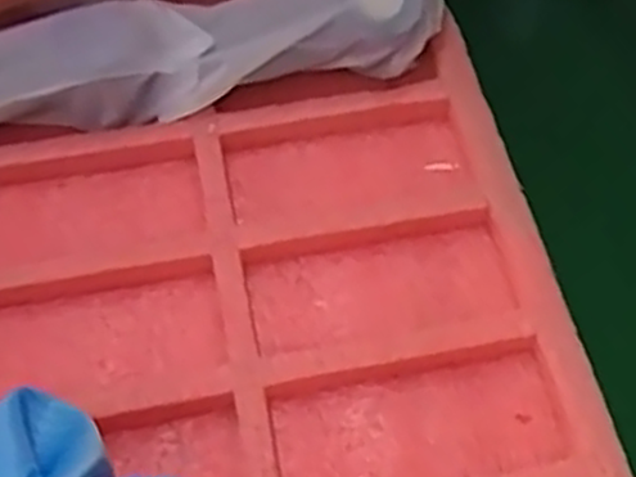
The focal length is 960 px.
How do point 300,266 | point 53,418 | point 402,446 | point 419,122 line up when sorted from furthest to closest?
1. point 419,122
2. point 300,266
3. point 402,446
4. point 53,418

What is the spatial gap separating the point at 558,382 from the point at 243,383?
0.157 metres

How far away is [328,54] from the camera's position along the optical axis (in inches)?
22.63

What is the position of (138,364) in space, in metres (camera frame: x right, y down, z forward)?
(-0.093, 0.065, 0.504)

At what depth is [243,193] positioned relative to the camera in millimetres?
574

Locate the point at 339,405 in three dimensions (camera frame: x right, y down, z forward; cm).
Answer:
(1.1, 8.5, 48.6)

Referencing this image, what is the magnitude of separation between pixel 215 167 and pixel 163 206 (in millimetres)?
42

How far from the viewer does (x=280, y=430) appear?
1.581ft

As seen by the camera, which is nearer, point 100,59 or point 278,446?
point 278,446

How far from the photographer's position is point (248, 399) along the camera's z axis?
47.2cm

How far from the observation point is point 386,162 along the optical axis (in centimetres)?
57.0

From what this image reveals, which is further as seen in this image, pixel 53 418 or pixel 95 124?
pixel 95 124

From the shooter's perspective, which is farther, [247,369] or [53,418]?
[247,369]

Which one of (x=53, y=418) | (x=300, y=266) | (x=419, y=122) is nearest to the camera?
(x=53, y=418)

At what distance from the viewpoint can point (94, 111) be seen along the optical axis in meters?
0.565

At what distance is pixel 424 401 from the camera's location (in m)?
0.484

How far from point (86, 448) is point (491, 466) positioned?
0.616 feet

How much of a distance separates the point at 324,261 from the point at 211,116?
0.373 feet

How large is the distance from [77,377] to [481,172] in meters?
0.245

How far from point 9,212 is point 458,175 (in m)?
0.265

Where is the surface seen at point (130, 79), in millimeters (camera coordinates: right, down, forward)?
(-106, -91, 549)

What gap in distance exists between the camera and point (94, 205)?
0.570 meters

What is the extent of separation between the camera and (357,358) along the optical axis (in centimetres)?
48.1
